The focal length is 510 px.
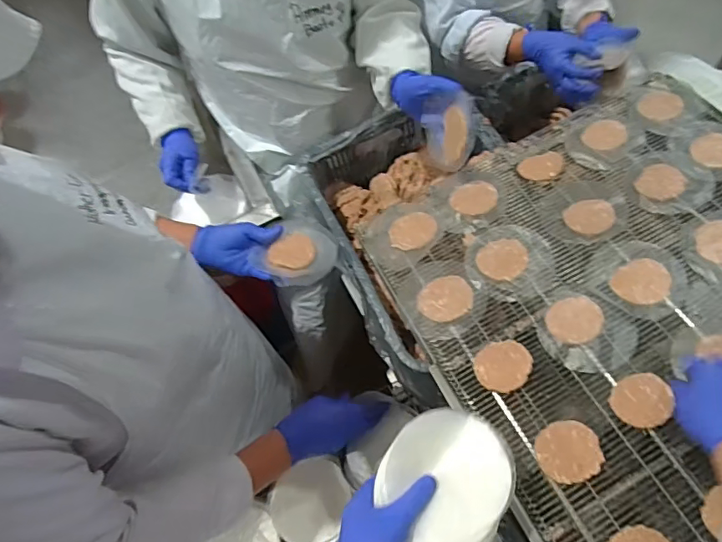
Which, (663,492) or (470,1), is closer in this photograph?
(663,492)

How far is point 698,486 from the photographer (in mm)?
511

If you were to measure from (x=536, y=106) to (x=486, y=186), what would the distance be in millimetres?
524

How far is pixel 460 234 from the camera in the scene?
2.428ft

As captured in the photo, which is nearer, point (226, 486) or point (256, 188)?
point (226, 486)

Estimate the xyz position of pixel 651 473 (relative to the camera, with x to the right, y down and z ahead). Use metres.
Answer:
(0.319, 0.223, 0.529)

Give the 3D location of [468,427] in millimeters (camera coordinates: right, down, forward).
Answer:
(113, 163, 524)

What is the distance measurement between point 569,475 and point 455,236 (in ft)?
1.16

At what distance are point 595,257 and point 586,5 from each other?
1.891 feet

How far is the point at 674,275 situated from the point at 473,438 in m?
0.36

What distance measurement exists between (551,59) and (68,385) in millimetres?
843

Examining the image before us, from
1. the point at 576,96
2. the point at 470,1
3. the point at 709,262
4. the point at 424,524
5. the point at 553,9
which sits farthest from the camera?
the point at 553,9

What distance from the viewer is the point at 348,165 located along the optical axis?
1.08m

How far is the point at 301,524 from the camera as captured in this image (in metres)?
0.82

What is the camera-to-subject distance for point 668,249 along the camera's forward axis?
654 millimetres

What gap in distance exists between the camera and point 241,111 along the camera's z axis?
1.00m

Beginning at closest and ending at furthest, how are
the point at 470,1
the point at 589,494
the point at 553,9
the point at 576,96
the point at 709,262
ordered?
the point at 589,494, the point at 709,262, the point at 576,96, the point at 470,1, the point at 553,9

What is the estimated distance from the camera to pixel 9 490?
0.46 metres

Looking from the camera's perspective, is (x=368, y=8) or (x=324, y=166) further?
(x=324, y=166)

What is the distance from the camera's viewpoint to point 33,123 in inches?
50.80

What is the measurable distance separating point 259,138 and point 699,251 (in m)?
0.81

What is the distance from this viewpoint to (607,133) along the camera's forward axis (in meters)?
0.78

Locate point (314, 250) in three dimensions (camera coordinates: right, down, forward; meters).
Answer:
(-0.072, -0.034, 0.843)
